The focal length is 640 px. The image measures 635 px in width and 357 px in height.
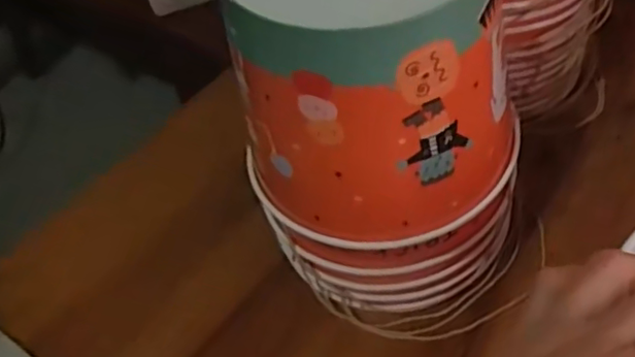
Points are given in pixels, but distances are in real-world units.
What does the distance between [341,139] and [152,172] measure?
25.2 cm

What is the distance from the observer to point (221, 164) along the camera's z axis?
51.3 centimetres

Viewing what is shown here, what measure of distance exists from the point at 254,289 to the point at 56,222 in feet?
0.50

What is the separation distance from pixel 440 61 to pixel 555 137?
22.8cm

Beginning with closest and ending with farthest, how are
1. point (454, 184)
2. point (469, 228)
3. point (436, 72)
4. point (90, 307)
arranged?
1. point (436, 72)
2. point (454, 184)
3. point (469, 228)
4. point (90, 307)

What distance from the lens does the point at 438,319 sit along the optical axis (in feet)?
1.30

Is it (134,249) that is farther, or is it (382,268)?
(134,249)

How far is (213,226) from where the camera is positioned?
19.03 inches

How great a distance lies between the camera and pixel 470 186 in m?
0.34

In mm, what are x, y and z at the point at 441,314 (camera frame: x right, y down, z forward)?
(81, 86, 399)

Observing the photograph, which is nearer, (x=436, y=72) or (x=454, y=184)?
(x=436, y=72)

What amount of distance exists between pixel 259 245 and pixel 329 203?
13.3cm

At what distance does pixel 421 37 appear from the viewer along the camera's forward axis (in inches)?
10.38

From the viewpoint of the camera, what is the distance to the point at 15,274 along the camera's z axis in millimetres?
475

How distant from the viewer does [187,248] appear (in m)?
0.48

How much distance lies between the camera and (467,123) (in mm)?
309

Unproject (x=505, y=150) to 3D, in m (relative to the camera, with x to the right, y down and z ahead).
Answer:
(0.111, -0.016, 0.359)

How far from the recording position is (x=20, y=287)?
46.7cm

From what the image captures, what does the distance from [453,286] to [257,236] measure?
14.4cm

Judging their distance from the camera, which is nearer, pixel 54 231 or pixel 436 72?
pixel 436 72

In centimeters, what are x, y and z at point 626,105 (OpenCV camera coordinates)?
(25.0, -5.9, 47.5)

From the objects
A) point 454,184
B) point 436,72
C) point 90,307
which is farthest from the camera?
point 90,307

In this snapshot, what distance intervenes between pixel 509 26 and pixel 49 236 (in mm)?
344
